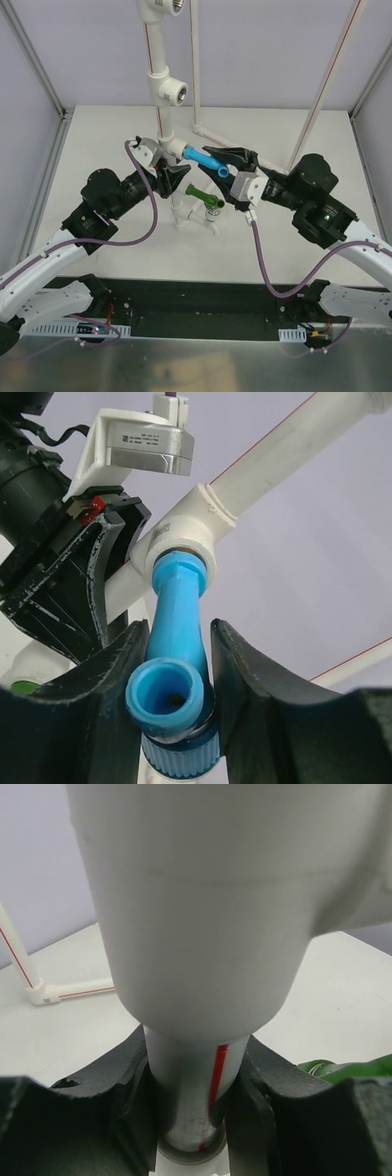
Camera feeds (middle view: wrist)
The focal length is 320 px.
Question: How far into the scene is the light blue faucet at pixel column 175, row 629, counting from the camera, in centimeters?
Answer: 11.4 centimeters

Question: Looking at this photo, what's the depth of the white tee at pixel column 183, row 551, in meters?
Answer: 0.160 meters

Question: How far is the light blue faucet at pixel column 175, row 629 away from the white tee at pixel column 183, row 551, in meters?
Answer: 0.056 meters

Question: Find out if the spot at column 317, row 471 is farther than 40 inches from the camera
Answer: No

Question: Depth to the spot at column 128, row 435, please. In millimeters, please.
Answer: 161 millimeters

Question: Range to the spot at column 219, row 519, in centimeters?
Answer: 17.6 centimeters

